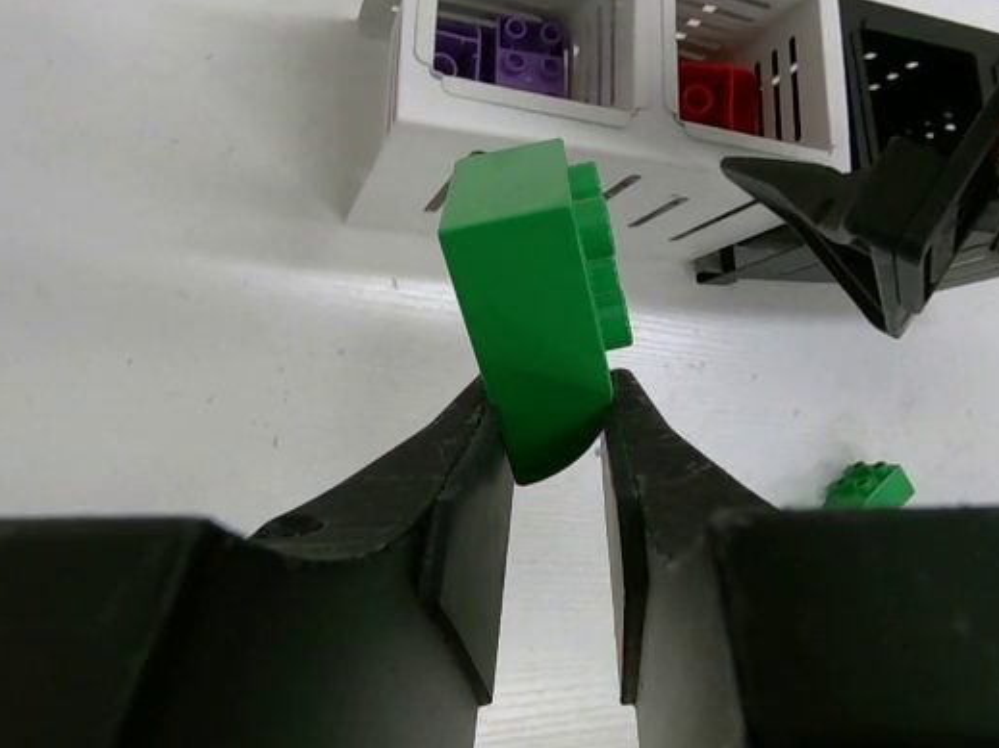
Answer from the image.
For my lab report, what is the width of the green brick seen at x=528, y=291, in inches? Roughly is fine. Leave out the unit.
1

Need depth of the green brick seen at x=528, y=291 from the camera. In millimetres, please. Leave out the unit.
110

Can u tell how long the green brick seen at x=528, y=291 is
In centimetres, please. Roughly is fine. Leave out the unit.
5

